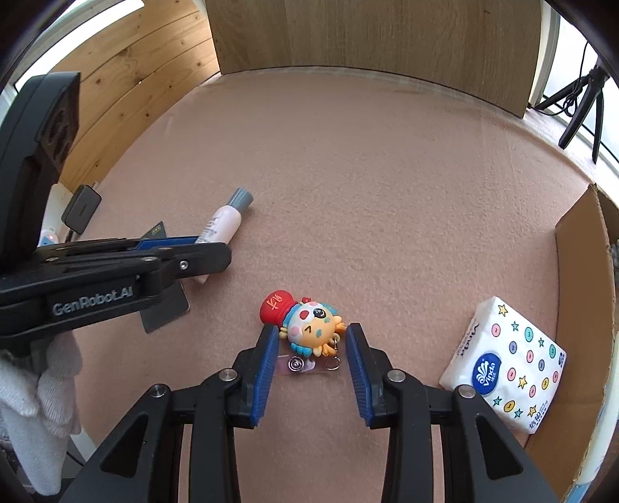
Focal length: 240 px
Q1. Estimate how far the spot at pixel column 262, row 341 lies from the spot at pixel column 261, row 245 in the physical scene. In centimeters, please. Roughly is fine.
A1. 8 cm

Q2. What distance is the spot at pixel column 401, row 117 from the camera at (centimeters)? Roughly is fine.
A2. 20 cm

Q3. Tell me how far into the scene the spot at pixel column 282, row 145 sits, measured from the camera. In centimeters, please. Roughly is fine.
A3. 20 cm

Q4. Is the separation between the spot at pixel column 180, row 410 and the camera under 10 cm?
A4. yes

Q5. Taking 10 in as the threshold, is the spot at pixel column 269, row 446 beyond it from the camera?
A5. no

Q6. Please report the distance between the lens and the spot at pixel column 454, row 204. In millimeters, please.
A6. 150 mm

